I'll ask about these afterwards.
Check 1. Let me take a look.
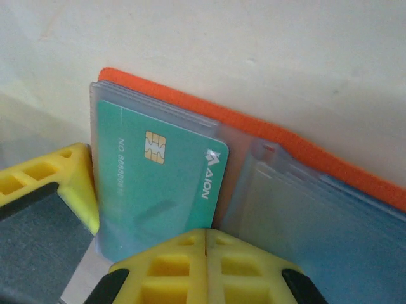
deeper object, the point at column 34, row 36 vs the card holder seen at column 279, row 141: the point at column 34, row 36
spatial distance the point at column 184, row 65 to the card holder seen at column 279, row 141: 0.04 meters
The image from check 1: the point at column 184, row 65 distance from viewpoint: 0.08 meters
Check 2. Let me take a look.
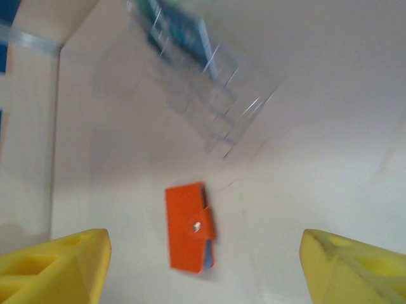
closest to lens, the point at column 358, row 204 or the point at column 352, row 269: the point at column 352, row 269
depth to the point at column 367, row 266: 0.07 meters
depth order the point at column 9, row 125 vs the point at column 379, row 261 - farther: the point at column 9, row 125
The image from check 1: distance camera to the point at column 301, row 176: 0.07 meters
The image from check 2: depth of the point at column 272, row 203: 0.24 meters
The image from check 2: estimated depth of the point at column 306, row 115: 0.23 meters
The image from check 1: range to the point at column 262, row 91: 0.07 meters
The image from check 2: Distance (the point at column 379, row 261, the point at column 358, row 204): 0.14 meters
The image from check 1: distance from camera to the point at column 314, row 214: 0.07 meters
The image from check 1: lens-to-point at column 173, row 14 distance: 0.08 meters
